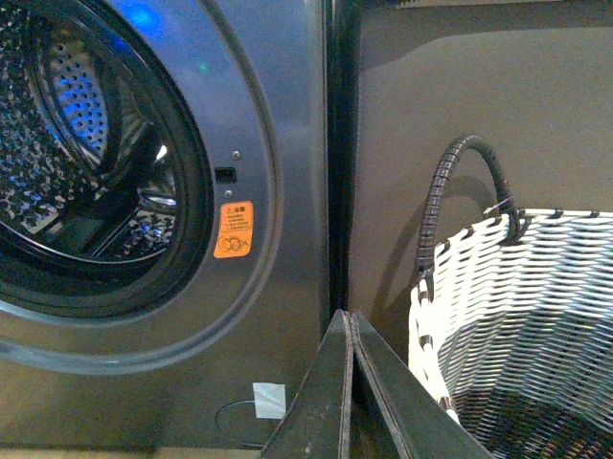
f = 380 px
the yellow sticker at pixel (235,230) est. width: 32 mm
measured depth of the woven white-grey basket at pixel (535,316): 393 mm
